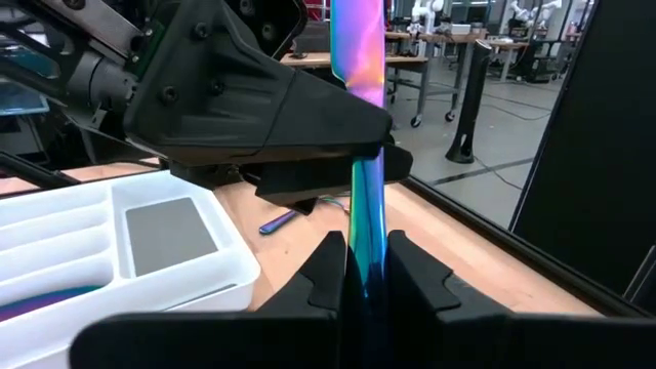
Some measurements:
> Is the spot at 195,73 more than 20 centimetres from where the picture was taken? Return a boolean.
False
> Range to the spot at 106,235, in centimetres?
About 38.1 centimetres
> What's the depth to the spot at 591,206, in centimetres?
About 115.9 centimetres
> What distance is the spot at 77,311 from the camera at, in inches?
About 11.5 inches
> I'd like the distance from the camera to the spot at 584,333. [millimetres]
About 34 millimetres
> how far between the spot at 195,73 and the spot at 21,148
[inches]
About 105.1 inches
